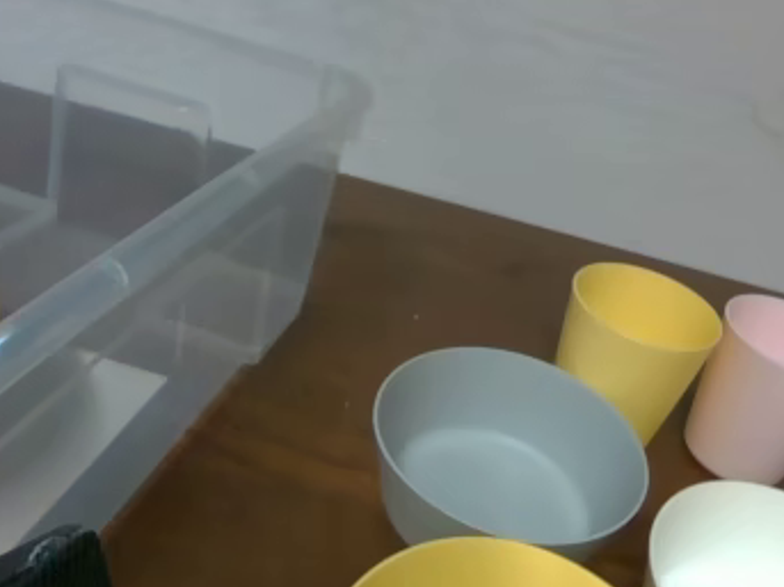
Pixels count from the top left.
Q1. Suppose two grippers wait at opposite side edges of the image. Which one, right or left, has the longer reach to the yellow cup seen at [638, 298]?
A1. Left.

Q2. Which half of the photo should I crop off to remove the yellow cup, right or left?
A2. Right.

